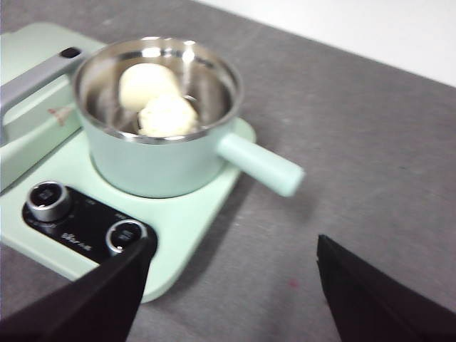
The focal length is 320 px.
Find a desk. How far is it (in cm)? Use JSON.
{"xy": [356, 143], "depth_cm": 50.7}
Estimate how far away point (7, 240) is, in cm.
28.4
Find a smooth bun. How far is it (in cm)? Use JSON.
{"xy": [146, 81], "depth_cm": 33.2}
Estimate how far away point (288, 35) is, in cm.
70.3
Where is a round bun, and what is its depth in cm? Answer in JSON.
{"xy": [168, 115], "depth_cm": 31.2}
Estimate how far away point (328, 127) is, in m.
0.53
